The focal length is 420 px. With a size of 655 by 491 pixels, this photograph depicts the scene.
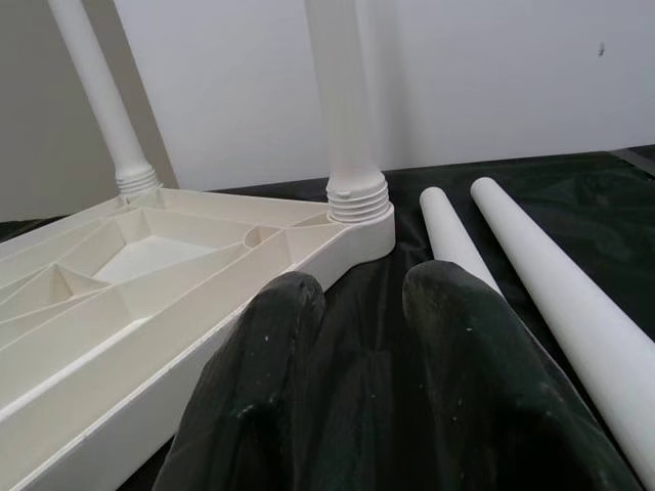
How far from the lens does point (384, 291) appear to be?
0.267 meters

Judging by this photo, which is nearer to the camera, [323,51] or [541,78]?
[323,51]

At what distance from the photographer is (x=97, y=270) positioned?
0.383m

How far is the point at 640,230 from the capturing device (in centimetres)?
28.2

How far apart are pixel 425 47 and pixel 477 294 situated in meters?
0.461

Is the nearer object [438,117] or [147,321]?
[147,321]

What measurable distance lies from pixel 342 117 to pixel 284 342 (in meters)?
0.228

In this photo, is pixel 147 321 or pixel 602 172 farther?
pixel 602 172

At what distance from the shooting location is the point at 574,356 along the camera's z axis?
174 millimetres

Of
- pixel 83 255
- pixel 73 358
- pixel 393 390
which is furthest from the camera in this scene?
pixel 83 255

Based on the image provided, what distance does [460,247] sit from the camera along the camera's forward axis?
0.869 feet

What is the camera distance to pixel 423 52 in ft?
1.541

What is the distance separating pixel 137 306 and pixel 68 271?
99 millimetres

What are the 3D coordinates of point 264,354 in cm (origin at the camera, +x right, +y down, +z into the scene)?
(-1.0, 1.8, 6.4)

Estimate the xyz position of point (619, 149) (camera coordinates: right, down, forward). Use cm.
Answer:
(31.8, -9.7, 44.9)

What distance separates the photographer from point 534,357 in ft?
0.200

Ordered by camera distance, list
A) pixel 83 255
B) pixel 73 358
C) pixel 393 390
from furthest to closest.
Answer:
pixel 83 255, pixel 73 358, pixel 393 390

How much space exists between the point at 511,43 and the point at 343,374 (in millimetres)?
415

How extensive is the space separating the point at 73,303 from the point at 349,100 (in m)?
0.230

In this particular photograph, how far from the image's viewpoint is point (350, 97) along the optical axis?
0.268m

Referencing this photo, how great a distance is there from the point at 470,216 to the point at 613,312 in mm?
183

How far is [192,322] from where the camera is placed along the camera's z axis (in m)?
0.219

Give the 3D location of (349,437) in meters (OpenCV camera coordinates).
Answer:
(0.009, 0.079, 0.165)
